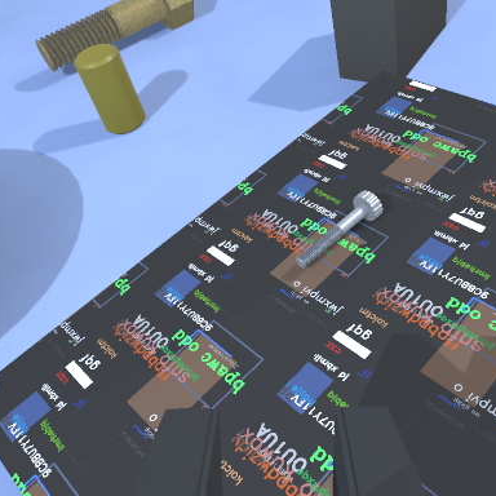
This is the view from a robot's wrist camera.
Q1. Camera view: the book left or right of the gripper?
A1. right

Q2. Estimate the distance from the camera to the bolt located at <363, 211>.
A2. approximately 18.0 cm

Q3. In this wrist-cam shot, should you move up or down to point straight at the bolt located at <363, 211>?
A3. up

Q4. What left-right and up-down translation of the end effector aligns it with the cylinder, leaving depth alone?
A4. left: 7.8 cm, then up: 4.2 cm

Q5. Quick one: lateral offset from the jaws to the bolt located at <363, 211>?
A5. right: 2.8 cm

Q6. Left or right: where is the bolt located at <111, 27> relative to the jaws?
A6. left

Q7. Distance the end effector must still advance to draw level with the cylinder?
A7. approximately 21.1 cm

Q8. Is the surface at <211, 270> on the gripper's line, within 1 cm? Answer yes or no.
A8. no

